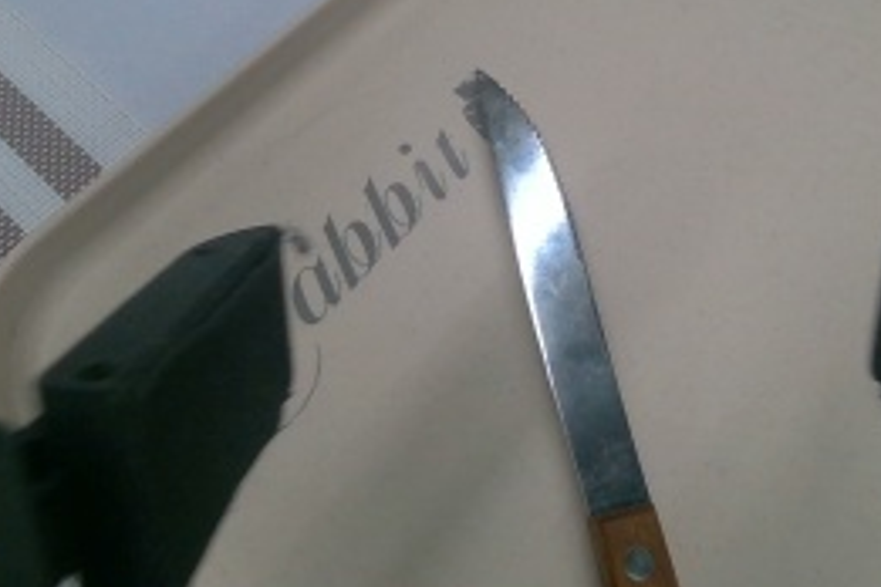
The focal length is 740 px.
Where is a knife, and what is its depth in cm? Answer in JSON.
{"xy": [629, 534], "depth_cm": 14.8}
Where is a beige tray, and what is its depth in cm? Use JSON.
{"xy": [811, 18], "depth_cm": 20.6}
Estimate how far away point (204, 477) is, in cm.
7.7
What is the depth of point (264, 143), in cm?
18.1
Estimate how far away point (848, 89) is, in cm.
19.7
